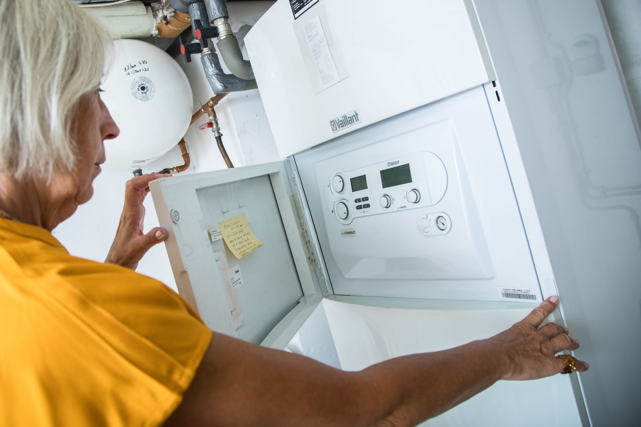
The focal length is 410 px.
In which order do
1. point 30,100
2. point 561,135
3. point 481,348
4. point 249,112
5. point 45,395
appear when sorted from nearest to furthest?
point 45,395
point 30,100
point 481,348
point 561,135
point 249,112

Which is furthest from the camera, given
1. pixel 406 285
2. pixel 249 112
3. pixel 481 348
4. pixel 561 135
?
pixel 249 112

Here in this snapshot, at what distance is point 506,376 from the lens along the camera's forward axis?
652mm

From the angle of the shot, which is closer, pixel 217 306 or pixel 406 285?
pixel 217 306

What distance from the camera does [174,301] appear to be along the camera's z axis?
45 cm

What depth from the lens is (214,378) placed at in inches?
16.2

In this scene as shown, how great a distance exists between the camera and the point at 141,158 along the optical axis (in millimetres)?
1480

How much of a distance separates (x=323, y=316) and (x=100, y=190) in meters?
1.07

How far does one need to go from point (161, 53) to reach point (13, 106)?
1.15 metres

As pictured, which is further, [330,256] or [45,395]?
[330,256]

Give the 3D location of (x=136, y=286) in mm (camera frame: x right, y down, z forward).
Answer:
(-189, 75, 417)

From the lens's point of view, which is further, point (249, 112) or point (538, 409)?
point (249, 112)

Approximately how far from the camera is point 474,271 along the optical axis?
0.77 m

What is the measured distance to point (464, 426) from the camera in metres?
0.88

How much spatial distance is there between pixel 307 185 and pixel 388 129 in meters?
0.29

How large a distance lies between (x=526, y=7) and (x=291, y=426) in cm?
81

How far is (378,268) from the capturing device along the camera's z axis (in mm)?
932

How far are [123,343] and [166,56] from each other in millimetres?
1372

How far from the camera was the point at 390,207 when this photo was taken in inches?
33.9

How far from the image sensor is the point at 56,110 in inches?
18.4

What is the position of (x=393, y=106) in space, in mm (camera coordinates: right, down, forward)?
(139, -204, 774)

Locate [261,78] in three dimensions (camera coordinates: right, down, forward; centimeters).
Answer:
(-15, -35, 104)

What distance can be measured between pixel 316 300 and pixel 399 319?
0.22 m
